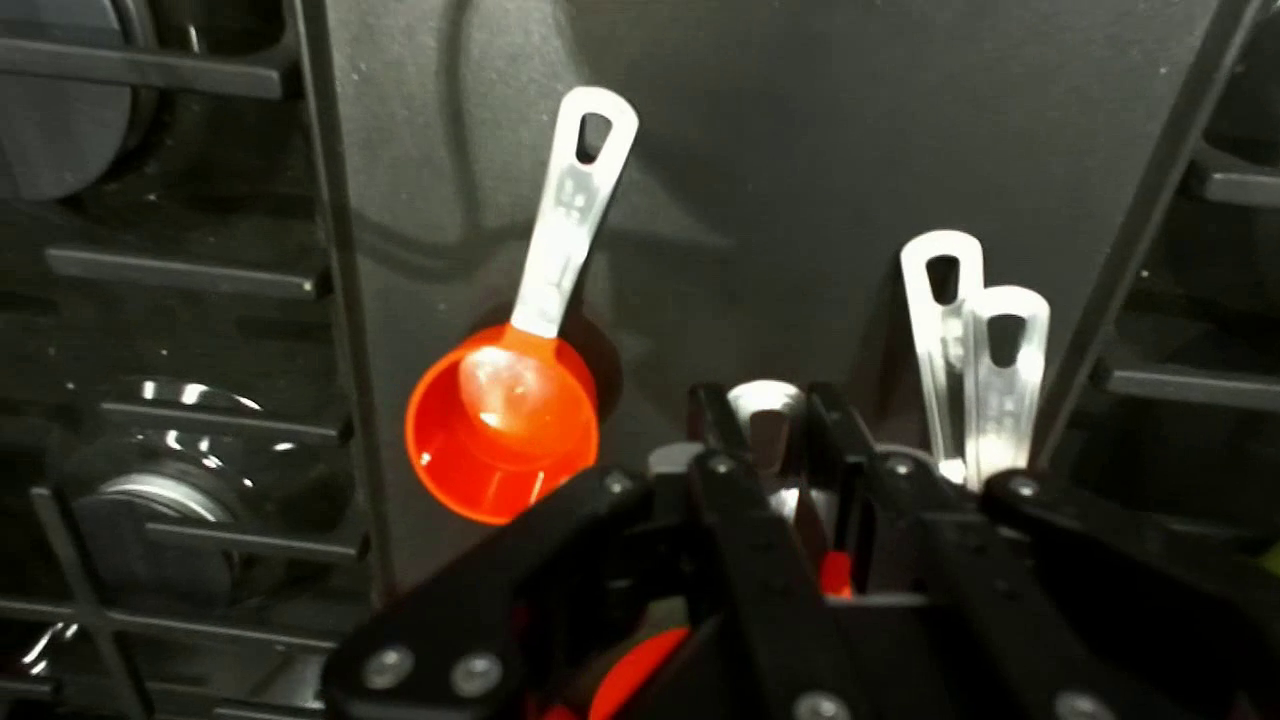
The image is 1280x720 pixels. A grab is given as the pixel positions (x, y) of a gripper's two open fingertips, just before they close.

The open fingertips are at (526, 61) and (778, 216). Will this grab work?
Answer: No

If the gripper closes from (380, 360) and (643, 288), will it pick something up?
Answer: Yes

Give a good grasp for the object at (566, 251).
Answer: [[420, 290], [648, 407]]

